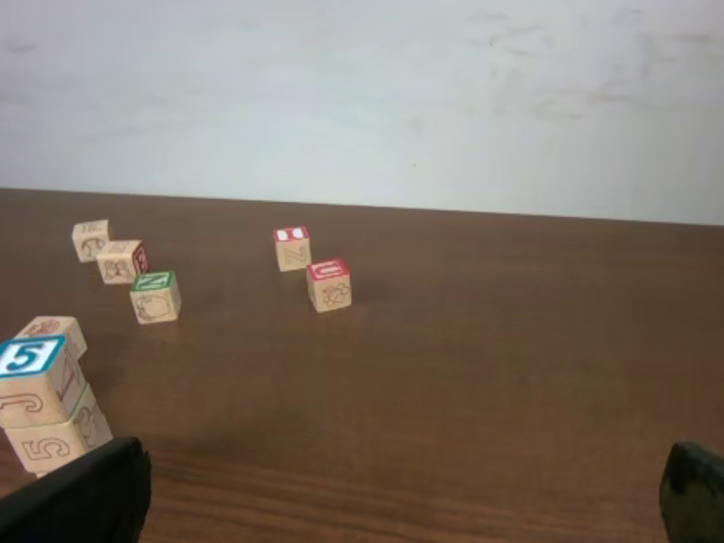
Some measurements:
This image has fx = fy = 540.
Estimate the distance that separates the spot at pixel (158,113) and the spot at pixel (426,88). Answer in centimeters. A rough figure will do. About 31 centimeters
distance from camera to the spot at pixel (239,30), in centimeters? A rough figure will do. About 57 centimeters
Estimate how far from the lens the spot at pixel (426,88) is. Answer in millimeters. About 558 millimeters
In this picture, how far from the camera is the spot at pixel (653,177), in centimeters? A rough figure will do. About 56 centimeters
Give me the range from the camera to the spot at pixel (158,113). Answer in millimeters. About 637 millimeters
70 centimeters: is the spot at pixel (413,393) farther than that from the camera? No
